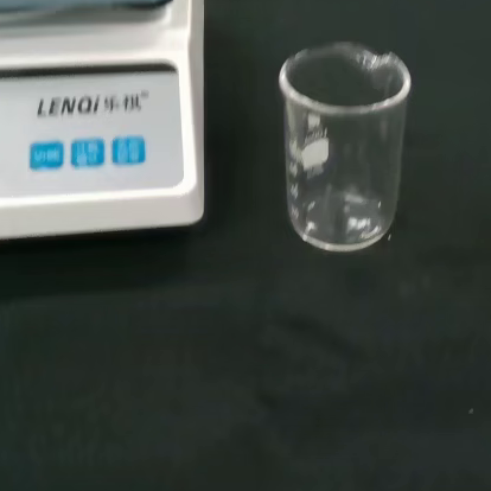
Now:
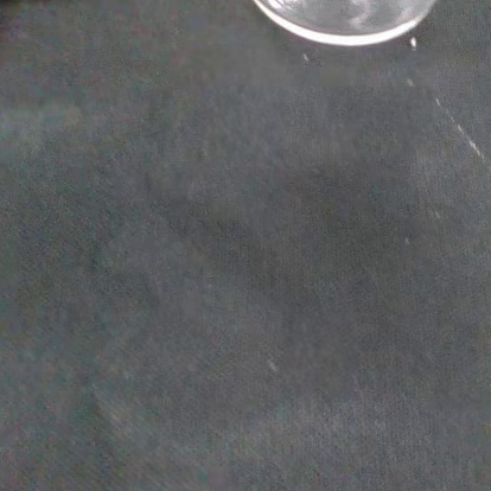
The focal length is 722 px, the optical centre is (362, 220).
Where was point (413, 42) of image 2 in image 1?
[386, 239]
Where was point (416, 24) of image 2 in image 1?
[387, 229]
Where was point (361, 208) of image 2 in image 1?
[372, 313]
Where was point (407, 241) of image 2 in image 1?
[396, 325]
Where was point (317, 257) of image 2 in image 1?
[354, 336]
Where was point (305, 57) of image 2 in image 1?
[334, 249]
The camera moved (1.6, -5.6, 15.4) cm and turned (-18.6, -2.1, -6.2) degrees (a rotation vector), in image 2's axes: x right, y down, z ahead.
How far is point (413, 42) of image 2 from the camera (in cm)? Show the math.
In image 1: (386, 239)
Lens distortion: small
Without the rotation = (386, 239) rotated by (18.6, 2.1, 6.2) degrees = (425, 2)
Disparity in y = 2 - 42 = -40 px
Pixels from centre = 2 - 220 = -218 px
Depth = (focal length × move down - pixels from centre × move ahead) / disparity = (722 × (-5.6) - (-218) × 15.4) / (-40) = (-4043.2 - (-3357.2)) / (-40) = -686 / (-40) = 17.1 cm
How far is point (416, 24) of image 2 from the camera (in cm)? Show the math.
In image 1: (387, 229)
Lens distortion: small
Without the rotation = (387, 229) rotated by (18.6, 2.1, 6.2) degrees = (428, -8)
Disparity in y = -8 - 24 = -32 px
Pixels from centre = -8 - 220 = -228 px
Depth = (focal length × move down - pixels from centre × move ahead) / disparity = (722 × (-5.6) - (-228) × 15.4) / (-32) = (-4043.2 - (-3511.2)) / (-32) = -532 / (-32) = 16.6 cm
